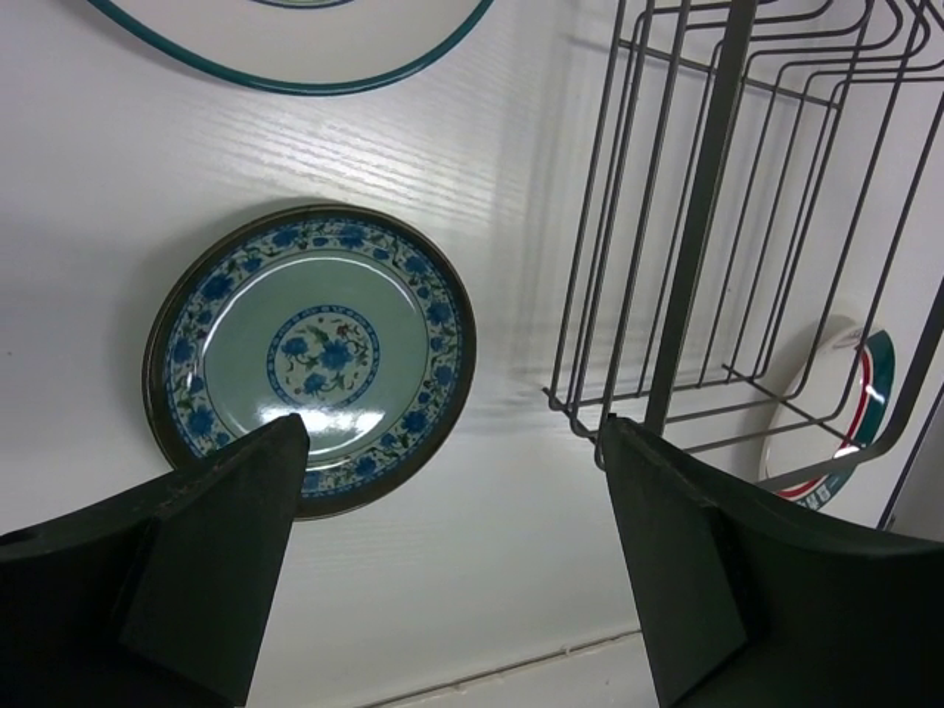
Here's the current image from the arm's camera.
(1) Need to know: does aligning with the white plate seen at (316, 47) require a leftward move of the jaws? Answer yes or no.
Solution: yes
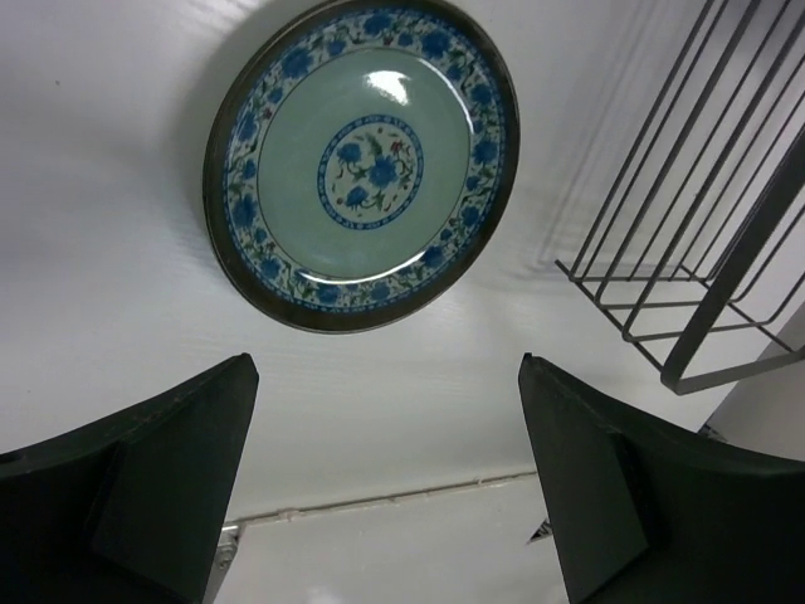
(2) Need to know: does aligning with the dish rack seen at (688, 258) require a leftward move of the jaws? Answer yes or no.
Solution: no
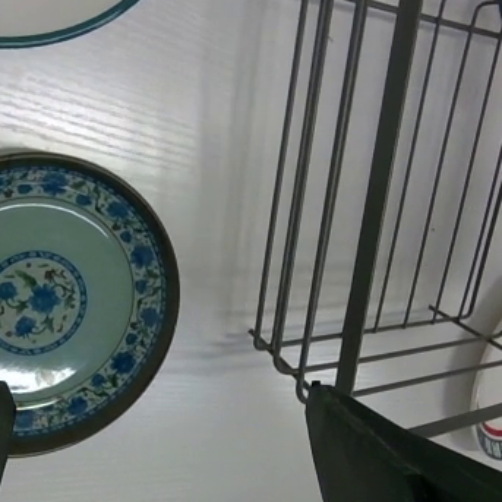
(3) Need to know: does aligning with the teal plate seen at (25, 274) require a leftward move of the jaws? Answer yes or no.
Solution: yes
